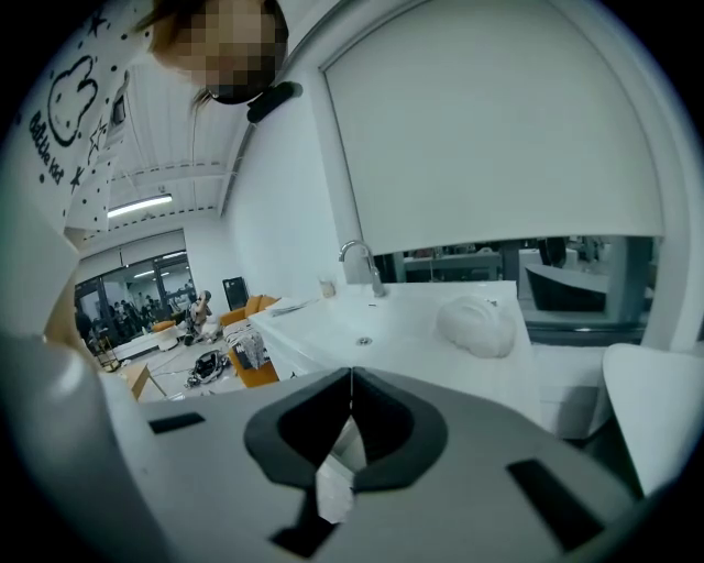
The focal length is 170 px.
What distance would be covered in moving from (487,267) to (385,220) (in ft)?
2.63

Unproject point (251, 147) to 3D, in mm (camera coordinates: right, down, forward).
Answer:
(-1157, -1487, 1394)

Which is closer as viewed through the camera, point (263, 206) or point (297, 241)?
point (297, 241)

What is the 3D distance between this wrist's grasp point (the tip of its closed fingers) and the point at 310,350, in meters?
0.30

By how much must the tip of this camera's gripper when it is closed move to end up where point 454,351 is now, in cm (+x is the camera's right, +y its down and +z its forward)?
(20.8, 9.1, 17.7)

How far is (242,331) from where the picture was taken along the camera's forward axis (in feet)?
5.02

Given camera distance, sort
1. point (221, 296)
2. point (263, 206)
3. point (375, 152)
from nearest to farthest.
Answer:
1. point (375, 152)
2. point (263, 206)
3. point (221, 296)

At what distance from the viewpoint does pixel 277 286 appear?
1611 mm

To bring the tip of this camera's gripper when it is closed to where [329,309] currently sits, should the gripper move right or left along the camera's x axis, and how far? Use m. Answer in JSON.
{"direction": "left", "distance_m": 0.108}

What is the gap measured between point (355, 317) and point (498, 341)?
0.46m

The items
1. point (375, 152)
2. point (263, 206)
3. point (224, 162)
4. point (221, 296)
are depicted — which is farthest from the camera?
point (221, 296)

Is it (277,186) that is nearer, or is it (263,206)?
(277,186)

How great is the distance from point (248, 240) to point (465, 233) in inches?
93.30

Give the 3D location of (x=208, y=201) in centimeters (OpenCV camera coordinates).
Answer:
(-285.6, -152.5, 244.6)

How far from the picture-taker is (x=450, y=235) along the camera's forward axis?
65.7 centimetres

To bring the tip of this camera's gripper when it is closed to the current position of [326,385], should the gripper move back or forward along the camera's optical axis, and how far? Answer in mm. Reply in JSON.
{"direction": "back", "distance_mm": 25}

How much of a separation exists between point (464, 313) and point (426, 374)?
0.494 feet

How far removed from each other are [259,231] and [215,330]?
202.7 cm

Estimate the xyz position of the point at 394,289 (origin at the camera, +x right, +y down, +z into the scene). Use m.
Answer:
(0.175, 0.045, 0.696)

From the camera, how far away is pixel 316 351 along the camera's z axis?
355 millimetres

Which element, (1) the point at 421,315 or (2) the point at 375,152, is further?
(2) the point at 375,152

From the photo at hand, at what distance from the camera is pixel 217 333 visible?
2.36 meters

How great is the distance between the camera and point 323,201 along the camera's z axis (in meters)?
0.88

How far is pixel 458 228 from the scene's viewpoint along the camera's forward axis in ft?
2.05

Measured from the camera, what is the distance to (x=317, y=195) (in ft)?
2.95

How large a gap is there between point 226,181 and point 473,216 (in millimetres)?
3112

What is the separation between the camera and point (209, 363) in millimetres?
1407
